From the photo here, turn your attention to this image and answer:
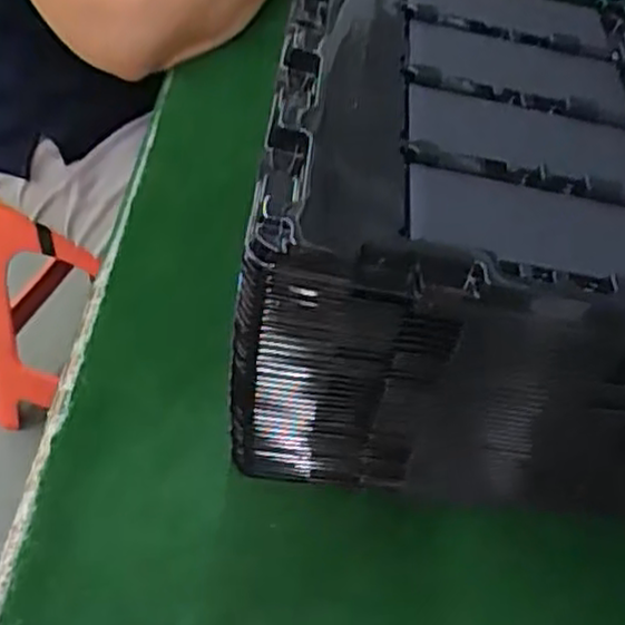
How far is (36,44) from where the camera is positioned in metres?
0.78

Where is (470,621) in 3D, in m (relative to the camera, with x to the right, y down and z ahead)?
(0.067, 0.131, 0.333)

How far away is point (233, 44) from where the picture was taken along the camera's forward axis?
0.64m

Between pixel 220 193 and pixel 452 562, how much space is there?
0.903ft

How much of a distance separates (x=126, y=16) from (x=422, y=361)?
41.1cm

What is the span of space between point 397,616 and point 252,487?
9.0 centimetres

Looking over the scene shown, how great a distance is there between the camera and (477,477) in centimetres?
35.8

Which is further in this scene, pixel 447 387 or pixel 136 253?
pixel 136 253

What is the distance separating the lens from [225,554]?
1.159 feet

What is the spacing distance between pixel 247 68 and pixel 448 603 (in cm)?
42.9

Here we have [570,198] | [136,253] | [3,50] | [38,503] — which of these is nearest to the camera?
[570,198]

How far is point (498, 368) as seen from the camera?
300 millimetres

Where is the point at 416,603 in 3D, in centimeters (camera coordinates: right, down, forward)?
(4.4, 12.4, 33.7)

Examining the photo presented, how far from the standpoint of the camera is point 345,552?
352 mm

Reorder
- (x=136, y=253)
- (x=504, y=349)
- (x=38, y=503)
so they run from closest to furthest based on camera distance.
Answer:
(x=504, y=349), (x=38, y=503), (x=136, y=253)

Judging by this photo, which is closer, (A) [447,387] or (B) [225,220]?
(A) [447,387]

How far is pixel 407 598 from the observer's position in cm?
33.8

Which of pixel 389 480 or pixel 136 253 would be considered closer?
pixel 389 480

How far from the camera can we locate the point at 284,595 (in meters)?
0.34

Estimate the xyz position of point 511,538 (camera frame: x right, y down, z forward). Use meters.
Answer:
(0.091, 0.104, 0.361)

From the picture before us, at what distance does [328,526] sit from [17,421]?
100.4 centimetres

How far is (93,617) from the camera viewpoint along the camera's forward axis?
13.01 inches

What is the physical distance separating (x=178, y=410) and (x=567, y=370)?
0.645 ft
